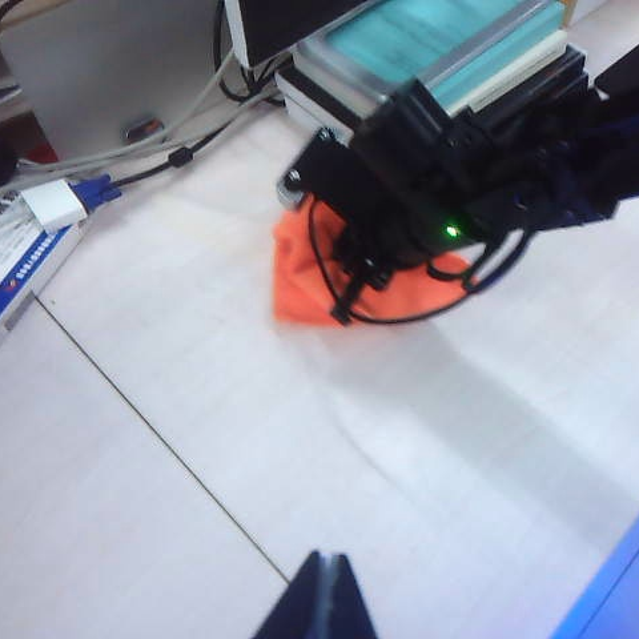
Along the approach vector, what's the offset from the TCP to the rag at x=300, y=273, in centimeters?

39.4 cm

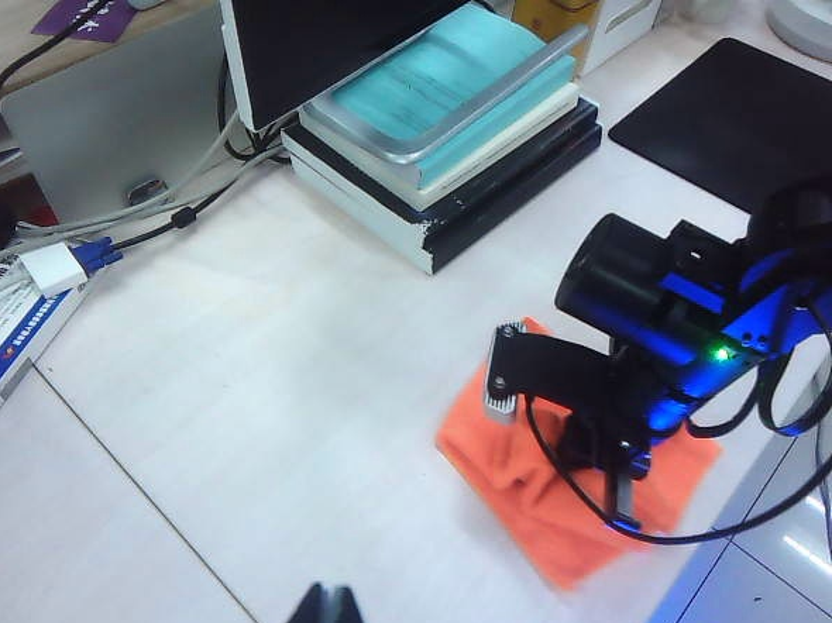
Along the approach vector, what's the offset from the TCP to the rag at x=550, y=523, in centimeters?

29.0 cm

